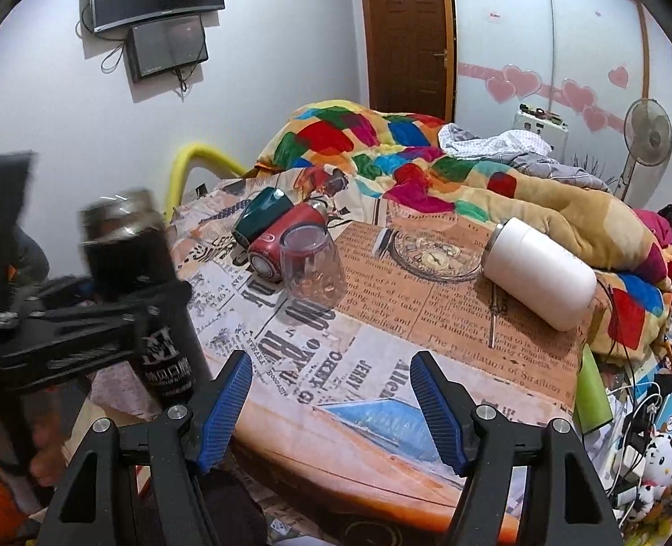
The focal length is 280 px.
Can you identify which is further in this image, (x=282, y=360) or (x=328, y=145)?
(x=328, y=145)

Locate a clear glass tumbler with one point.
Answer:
[312,270]

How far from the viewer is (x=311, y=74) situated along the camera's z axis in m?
1.772

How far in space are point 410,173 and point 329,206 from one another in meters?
0.273

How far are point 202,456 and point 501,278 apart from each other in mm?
320

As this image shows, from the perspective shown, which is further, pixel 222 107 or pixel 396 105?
pixel 396 105

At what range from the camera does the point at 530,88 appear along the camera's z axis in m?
1.244

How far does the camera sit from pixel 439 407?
0.082 m

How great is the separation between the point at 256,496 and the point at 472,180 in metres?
0.835

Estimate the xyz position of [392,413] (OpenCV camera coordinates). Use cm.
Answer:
(5.1, 12.5, 22.5)

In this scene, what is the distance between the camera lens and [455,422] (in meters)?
0.072

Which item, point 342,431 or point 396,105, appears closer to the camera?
point 342,431

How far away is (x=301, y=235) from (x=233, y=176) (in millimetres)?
1451

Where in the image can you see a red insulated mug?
(272,244)

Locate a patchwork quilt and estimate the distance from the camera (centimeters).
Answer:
(360, 140), 81.7 centimeters

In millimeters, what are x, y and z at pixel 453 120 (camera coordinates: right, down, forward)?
(880, -1143, 1740)

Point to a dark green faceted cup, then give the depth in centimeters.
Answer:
[262,213], 38.5 centimeters

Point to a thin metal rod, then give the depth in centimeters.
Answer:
(495, 315), 28.2 centimeters

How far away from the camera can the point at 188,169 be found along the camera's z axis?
4.038ft

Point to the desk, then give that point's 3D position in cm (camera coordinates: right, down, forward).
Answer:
(382, 349), at (4.8, 7.7, 27.4)

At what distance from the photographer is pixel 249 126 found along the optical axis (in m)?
1.488

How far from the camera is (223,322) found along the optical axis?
32.1 centimetres

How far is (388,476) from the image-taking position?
18.4 centimetres
